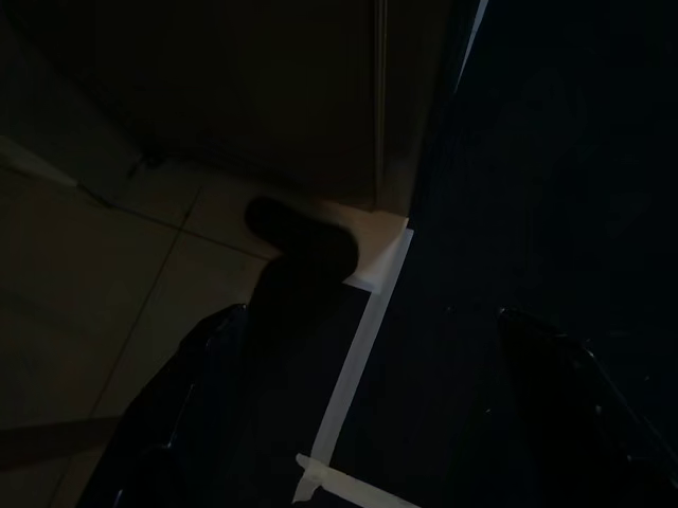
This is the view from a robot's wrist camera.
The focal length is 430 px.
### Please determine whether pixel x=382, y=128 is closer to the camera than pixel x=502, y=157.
yes

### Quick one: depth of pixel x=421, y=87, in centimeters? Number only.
23.6

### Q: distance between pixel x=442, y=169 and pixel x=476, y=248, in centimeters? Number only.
9.0

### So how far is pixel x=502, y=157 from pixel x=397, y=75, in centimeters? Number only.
26.1

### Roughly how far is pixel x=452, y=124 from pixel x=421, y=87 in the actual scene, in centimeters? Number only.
24.4

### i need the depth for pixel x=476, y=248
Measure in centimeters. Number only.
43.3

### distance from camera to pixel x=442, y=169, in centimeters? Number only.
45.4

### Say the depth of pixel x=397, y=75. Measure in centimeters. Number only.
22.9

